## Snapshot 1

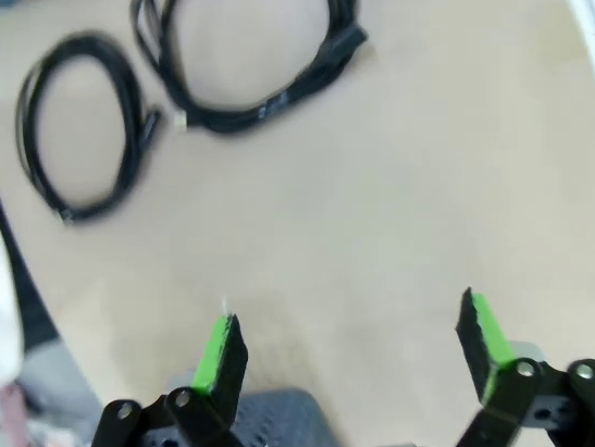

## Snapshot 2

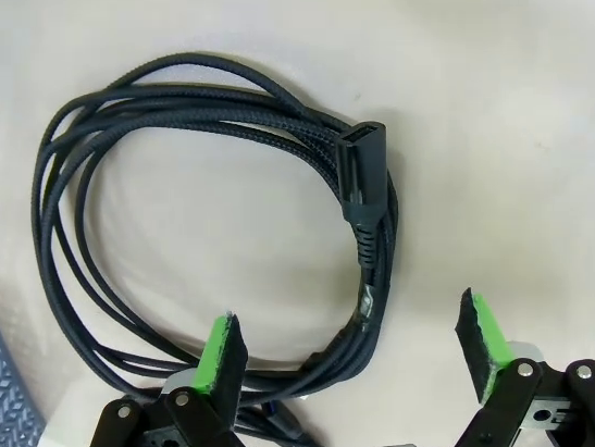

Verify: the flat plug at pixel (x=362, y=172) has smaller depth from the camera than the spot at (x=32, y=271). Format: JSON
{"result": true}

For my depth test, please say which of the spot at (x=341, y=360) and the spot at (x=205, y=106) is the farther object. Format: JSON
{"result": "spot at (x=341, y=360)"}

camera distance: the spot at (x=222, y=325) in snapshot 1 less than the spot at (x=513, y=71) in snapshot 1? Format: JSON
{"result": true}

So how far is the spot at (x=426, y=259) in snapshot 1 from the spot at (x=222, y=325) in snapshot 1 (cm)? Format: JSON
{"result_cm": 19.8}

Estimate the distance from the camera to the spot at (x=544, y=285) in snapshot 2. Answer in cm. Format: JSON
{"result_cm": 16.7}

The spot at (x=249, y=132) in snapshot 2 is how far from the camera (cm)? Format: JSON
{"result_cm": 13.8}

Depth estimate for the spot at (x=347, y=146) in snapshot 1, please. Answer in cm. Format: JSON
{"result_cm": 27.8}

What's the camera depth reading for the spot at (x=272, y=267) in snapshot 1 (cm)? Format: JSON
{"result_cm": 31.9}

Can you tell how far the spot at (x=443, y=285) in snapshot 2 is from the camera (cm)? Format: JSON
{"result_cm": 17.2}

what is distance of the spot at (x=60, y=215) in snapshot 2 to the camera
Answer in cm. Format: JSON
{"result_cm": 17.2}

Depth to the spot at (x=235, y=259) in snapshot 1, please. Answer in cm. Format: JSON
{"result_cm": 32.4}

